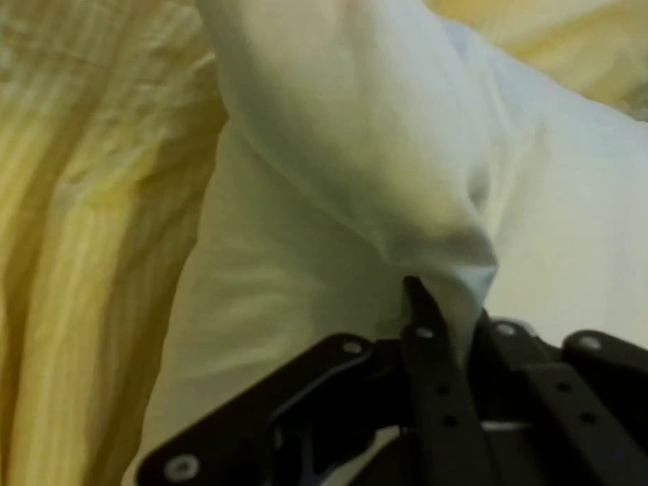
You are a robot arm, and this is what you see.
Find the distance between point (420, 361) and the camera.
It's roughly 4.3 in from the lens.

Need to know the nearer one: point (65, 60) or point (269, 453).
Pretty sure it's point (269, 453).

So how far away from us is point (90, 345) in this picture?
Roughly 11.1 in.

